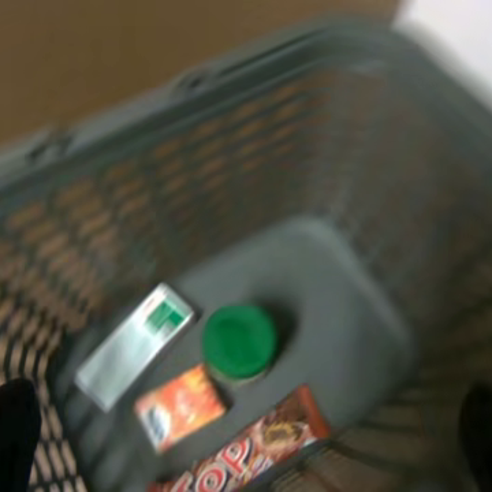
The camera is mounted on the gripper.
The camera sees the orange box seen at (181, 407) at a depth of 0.437 m.
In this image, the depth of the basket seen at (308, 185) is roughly 0.482 m.
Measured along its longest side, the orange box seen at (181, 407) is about 0.079 m.
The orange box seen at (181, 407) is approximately 0.051 m in width.
